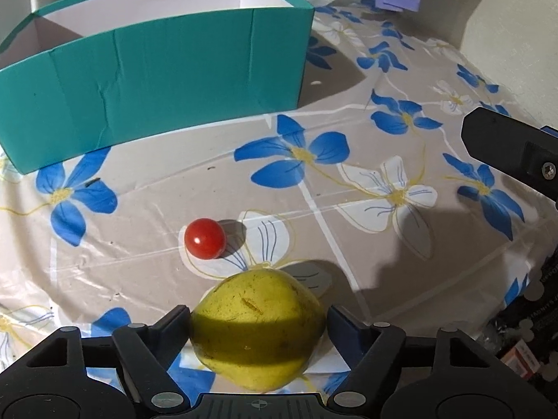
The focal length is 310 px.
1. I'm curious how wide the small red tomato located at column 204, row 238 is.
I'd put it at 2.7 centimeters.
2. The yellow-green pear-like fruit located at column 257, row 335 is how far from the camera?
11.6 centimeters or so.
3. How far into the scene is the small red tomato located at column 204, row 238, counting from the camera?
Depth: 18.7 centimeters.
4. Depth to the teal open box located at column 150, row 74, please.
The depth is 20.5 centimeters.
